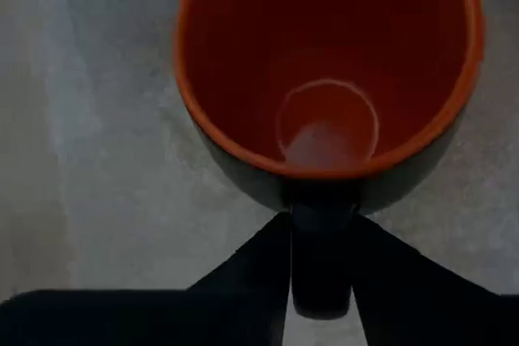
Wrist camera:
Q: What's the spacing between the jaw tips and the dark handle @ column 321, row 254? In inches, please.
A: 0.9
